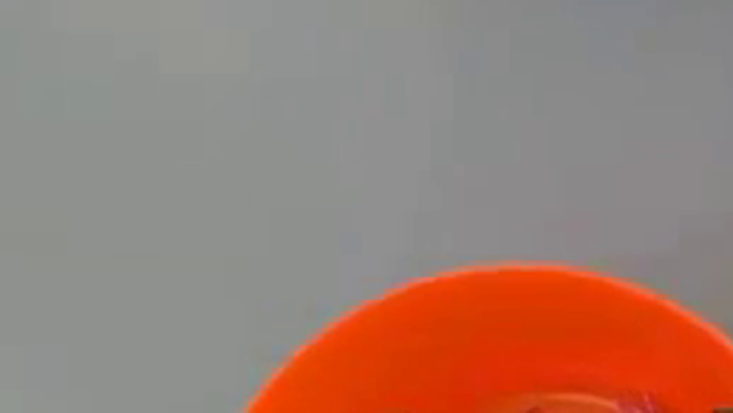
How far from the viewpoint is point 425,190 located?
240mm

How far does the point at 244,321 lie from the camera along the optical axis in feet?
0.807

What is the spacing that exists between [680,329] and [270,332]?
118 millimetres

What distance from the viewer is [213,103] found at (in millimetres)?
289

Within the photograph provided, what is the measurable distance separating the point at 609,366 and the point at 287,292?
0.096 meters

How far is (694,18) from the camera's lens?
8.97 inches

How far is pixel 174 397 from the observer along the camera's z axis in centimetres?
24.5

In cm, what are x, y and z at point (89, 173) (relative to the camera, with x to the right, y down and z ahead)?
(-8.5, -0.9, 29.9)

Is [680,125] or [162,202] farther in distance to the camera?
[162,202]

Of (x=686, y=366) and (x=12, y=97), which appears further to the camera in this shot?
(x=12, y=97)

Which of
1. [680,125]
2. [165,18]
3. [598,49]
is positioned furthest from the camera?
[165,18]

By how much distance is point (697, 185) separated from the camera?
20.7 centimetres

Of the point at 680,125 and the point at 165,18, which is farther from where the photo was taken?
the point at 165,18

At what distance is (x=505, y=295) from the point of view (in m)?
0.173

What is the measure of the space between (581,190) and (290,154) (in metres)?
0.087

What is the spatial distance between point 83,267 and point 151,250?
24mm

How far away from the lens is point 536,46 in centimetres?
24.6

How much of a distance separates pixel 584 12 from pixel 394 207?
72 millimetres

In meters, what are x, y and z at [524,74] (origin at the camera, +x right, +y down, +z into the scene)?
(0.042, -0.034, 0.243)

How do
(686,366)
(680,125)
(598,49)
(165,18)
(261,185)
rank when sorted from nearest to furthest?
1. (686,366)
2. (680,125)
3. (598,49)
4. (261,185)
5. (165,18)

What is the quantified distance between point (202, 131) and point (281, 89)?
0.090ft

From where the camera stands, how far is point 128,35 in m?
0.322

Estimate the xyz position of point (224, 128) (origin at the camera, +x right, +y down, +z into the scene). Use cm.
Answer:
(-4.1, -2.2, 28.2)
